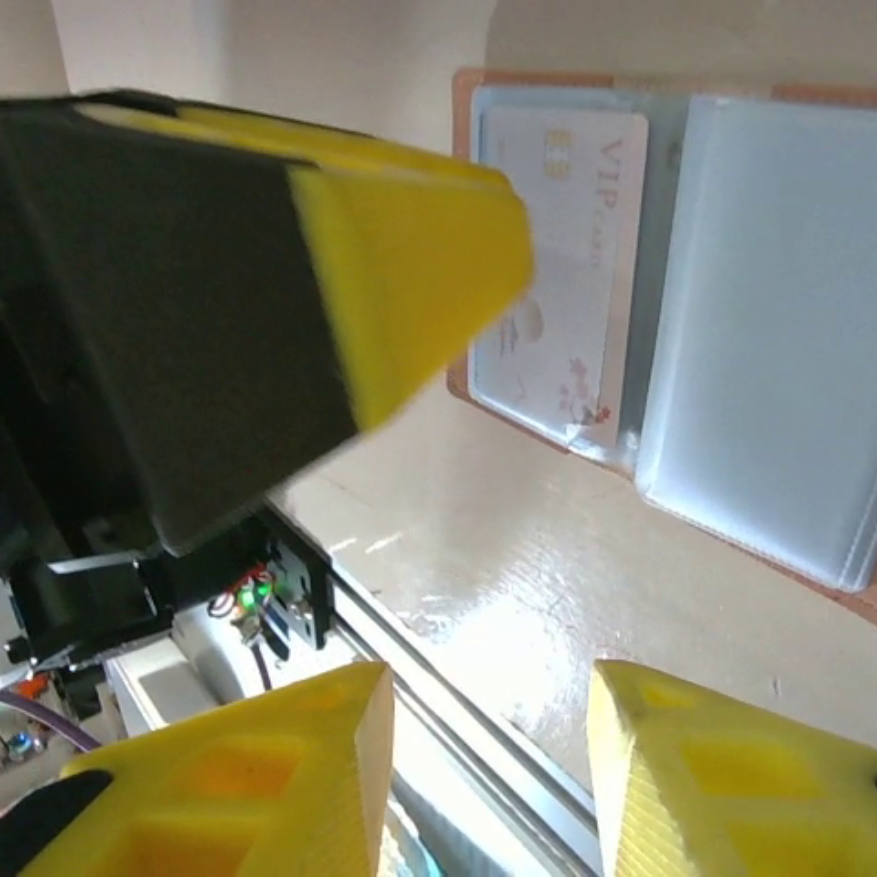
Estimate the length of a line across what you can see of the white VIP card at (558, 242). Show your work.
Actual span ≈ 9.0 cm
Opposite edges: (550, 436), (565, 110)
Span in the image = √((565 − 550)² + (436 − 110)²) = 326 px
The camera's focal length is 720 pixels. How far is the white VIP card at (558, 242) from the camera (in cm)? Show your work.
Distance from the camera = focal length × actual span / span in the image = 720 × 9.0 / 326 = 19.9 cm
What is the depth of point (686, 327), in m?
0.166
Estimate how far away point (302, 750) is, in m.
0.069
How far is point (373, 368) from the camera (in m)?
0.099
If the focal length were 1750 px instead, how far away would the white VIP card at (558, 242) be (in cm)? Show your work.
Distance from the camera = focal length × actual span / span in the image = 1750 × 9.0 / 326 = 48.3 cm
